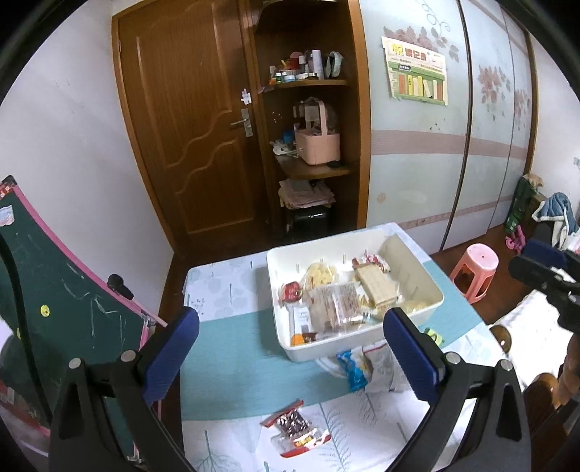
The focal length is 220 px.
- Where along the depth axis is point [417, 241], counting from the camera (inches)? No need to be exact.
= 51
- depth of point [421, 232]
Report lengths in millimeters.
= 1245
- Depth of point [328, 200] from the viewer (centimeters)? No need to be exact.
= 125
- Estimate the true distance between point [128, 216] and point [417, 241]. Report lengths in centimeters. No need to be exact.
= 181
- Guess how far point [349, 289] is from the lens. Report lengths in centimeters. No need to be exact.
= 41
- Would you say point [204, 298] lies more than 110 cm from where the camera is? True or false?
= false
